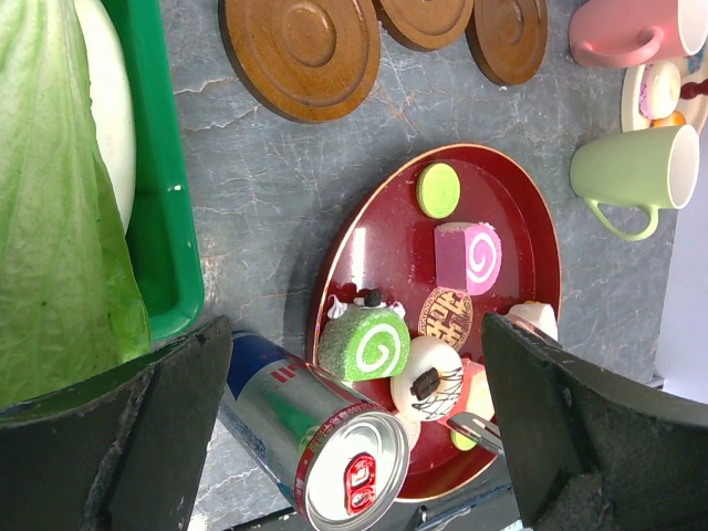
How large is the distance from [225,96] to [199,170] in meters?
0.046

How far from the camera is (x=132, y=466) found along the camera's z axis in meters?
0.086

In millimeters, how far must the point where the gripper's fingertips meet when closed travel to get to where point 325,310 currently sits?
157

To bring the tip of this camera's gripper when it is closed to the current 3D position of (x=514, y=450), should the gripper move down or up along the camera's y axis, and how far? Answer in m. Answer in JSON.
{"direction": "down", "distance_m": 0.030}

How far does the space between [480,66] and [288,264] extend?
0.245m

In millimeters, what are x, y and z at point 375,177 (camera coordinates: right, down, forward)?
(11, -66, 324)

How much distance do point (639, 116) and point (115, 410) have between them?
0.662 meters

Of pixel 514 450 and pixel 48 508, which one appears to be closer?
pixel 48 508

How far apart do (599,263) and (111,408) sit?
1.965 feet

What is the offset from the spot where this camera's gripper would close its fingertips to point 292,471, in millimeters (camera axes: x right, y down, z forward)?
(-23, 57, 12)

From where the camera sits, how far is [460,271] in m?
0.344

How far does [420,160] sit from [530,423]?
25.1 centimetres

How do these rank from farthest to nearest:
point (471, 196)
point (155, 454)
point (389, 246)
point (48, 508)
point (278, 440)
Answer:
1. point (471, 196)
2. point (389, 246)
3. point (278, 440)
4. point (155, 454)
5. point (48, 508)

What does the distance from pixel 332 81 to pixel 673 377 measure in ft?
2.643

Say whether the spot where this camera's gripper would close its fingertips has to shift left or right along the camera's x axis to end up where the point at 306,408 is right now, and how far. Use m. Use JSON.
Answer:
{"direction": "left", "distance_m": 0.020}

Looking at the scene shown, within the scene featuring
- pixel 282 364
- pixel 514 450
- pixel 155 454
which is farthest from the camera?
pixel 282 364

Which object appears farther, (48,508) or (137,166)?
(137,166)

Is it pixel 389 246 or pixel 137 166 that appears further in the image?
pixel 389 246

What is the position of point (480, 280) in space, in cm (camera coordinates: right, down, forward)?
(9.7, 1.1, 35.2)

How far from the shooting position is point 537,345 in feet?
0.360

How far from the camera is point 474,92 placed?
0.376 m

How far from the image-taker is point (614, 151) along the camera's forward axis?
0.446 metres

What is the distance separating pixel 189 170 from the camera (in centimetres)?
24.4

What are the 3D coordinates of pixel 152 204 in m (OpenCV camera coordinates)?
(-0.091, -0.027, 0.188)

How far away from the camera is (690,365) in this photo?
2.410 feet

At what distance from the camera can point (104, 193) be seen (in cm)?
13.0

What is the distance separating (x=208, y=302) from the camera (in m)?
0.260
